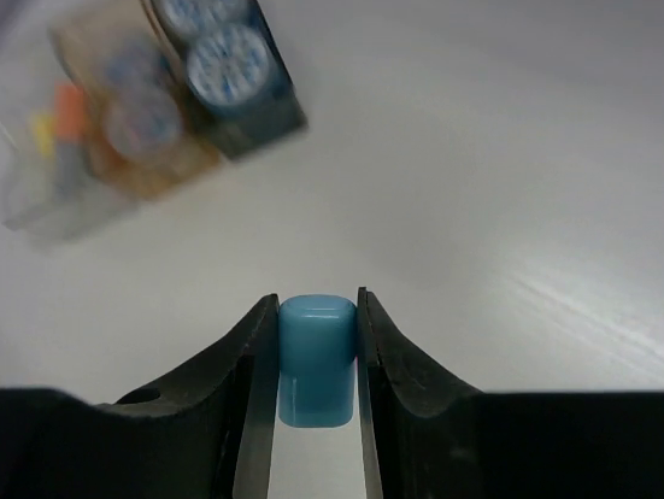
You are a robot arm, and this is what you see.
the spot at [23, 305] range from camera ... 41 cm.
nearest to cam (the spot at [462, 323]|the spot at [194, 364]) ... The spot at [194, 364].
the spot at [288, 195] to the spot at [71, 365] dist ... 23 cm.
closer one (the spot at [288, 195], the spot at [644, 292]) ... The spot at [644, 292].
